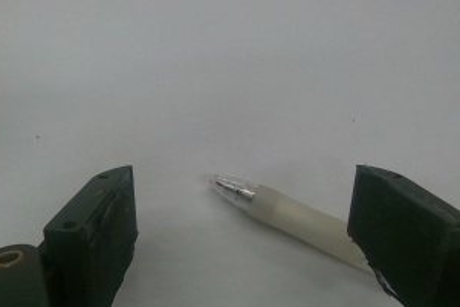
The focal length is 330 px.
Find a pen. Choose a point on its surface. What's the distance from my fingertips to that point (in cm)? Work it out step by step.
Where the fingertips would meet: pixel (239, 189), depth ≈ 11.2 cm
Pen: pixel (310, 225), depth ≈ 10.9 cm
Forward = object depth − fingertip depth = 10.9 − 11.2 = -0.3 cm
Right of the fingertips ≈ 2.3 cm
Down from the fingertips ≈ 1.2 cm
Straight-line distance = √(forward² + right² + down²) = √((-0.3)² + 2.3² + 1.2²) = 2.6 cm
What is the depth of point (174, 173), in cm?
12.2
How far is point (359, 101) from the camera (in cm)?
14.1
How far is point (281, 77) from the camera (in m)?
0.145
